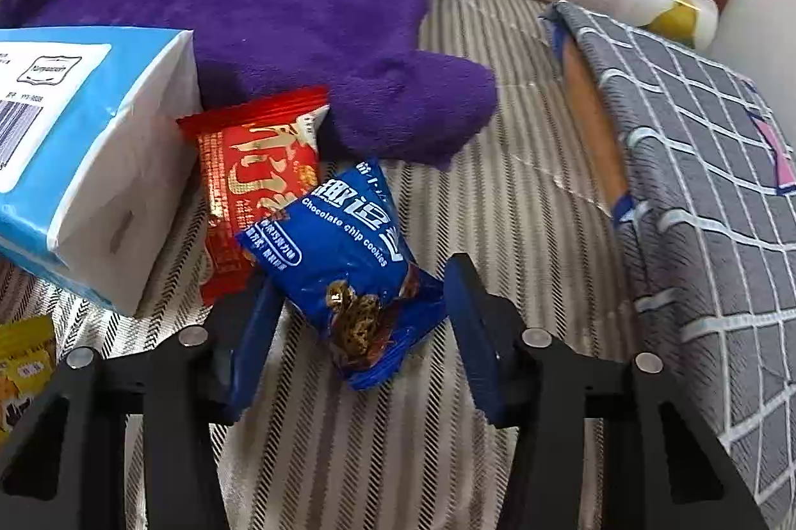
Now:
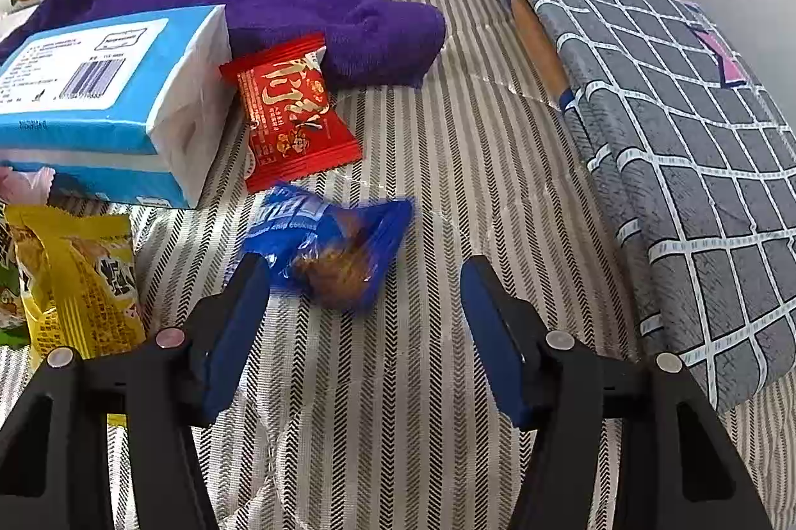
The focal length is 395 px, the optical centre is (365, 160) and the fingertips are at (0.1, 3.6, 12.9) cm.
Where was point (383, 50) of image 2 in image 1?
[406, 125]
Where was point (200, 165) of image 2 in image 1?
[138, 262]
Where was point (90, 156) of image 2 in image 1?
[0, 238]
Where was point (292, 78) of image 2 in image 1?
[275, 156]
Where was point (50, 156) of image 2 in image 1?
out of view
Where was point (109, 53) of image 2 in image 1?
[29, 92]
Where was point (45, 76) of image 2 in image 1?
out of view
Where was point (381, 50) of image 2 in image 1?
[405, 124]
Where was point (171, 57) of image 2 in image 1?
[98, 116]
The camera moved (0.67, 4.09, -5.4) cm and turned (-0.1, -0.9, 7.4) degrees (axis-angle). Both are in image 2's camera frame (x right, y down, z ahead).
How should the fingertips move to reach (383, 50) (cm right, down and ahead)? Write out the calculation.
Same point in image 1: (406, 125)
Lens distortion: small
Without the rotation = (406, 125) rotated by (0.1, 0.9, -7.4) degrees = (407, 119)
Shift in y = 119 − 50 = 69 px
Pixels from centre = 119 − 160 = -41 px
Depth = (focal length × move down − pixels from centre × move ahead) / shift = (395 × 4.09 − (-41) × (-5.4)) / 69 = (1615.55 − 221.4) / 69 = 1394.15 / 69 = 20.2 cm
Right of the camera = (x − centre x) × depth / focal length = (383 − 365) × 20.2 / 395 = 0.9 cm
Down from the camera = (y − centre y) × depth / focal length = (50 − 160) × 20.2 / 395 = -5.6 cm
From the fingertips = (right, down, depth) − fingertips = (0.9, -5.6, 20.2) − (0.1, 3.6, 12.9) = (0.8, -9.2, 7.3) cm
Between the fingers? no
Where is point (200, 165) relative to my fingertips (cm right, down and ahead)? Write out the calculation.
Same point in image 1: (138, 262)
Lens distortion: too large to triangulate
Depth ≈ 16.9 cm
Right of the camera ≈ -7.6 cm
Down from the camera ≈ 0.2 cm
From the fingertips = (right, down, depth) − fingertips = (-7.6, 0.2, 16.9) − (0.1, 3.6, 12.9) = (-7.7, -3.4, 4.0) cm
Between the fingers? no
